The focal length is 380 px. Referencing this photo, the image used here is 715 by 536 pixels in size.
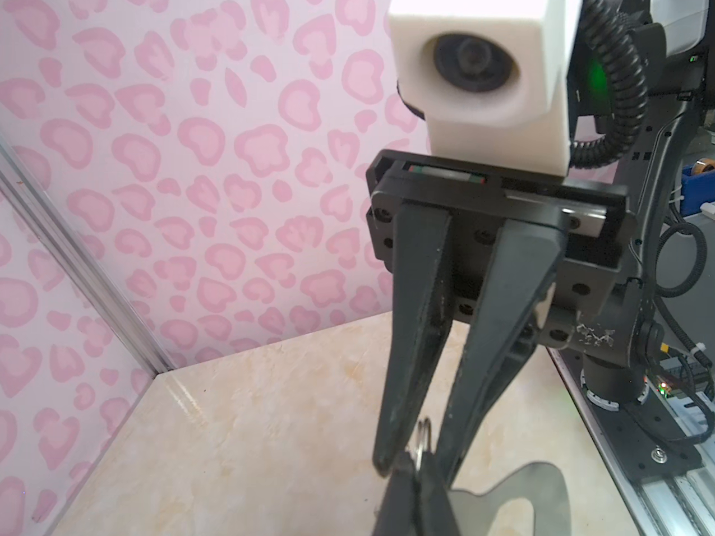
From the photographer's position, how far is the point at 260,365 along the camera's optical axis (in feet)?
2.322

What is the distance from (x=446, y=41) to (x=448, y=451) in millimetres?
98

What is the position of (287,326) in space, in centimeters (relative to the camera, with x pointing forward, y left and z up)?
(81.1, 13.6, -11.1)

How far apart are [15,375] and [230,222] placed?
35.2 cm

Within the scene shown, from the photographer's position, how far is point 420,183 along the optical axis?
14.1 centimetres

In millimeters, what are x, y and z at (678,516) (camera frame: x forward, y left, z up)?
(302, -285, -207)

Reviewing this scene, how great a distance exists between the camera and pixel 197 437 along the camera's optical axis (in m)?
0.624

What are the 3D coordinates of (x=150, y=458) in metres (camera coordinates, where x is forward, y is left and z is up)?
(0.623, 0.302, -0.265)

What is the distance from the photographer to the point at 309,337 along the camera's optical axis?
0.724 metres

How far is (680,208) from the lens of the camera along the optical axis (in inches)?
23.21

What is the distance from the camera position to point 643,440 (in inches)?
13.81

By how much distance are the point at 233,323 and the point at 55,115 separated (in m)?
0.420

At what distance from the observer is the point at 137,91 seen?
2.028 feet

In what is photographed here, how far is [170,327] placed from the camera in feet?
2.698

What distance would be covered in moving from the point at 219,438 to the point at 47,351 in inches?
12.12

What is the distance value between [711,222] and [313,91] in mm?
695

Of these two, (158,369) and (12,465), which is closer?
(12,465)

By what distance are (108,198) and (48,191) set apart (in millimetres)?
89

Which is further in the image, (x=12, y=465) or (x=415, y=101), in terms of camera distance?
(x=12, y=465)

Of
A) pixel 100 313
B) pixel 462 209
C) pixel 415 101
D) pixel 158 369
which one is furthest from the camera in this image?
pixel 158 369

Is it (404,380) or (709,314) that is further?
(709,314)

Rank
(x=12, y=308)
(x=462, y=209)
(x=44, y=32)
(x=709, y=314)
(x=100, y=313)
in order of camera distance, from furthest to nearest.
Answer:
(x=100, y=313)
(x=12, y=308)
(x=44, y=32)
(x=709, y=314)
(x=462, y=209)

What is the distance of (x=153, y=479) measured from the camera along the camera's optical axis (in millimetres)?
587
